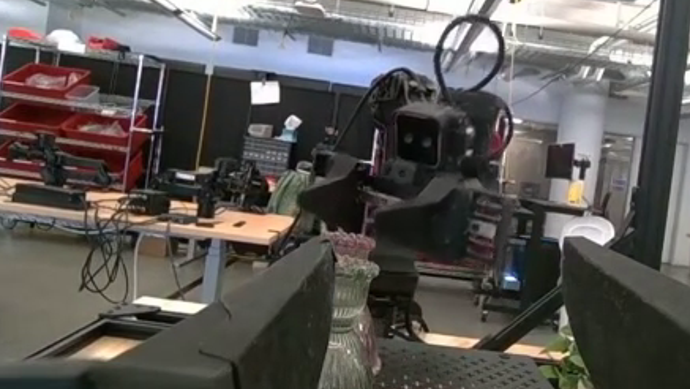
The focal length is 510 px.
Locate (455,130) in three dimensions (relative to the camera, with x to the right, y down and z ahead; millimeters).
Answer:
(91, -52, 410)

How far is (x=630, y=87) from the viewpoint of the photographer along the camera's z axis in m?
4.71

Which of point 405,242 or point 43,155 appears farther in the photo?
point 43,155

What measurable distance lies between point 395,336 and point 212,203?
172.0 cm

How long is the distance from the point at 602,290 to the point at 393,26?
490.9 centimetres

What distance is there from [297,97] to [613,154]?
306.1 cm

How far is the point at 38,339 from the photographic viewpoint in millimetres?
2771

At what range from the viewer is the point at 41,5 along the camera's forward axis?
17.361 ft

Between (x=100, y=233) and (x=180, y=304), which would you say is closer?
(x=180, y=304)

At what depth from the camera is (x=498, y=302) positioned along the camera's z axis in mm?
4001

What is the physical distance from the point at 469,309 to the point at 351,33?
112.35 inches

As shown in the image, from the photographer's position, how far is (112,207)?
2.15 m

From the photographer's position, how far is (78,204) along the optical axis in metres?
2.09

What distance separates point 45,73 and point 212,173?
10.142 feet

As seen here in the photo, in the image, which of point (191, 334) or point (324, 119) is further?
point (324, 119)

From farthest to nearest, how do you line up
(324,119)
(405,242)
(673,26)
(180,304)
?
(324,119) → (180,304) → (673,26) → (405,242)

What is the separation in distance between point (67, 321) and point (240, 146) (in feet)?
7.02

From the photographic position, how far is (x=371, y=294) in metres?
0.71

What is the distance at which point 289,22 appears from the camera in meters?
5.04

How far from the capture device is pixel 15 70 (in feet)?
15.11

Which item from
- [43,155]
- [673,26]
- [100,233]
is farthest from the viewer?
[43,155]

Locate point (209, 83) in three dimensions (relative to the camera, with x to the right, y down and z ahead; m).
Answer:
(-1.237, -1.034, 4.850)

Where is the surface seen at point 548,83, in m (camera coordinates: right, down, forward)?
(2.015, -1.101, 4.806)
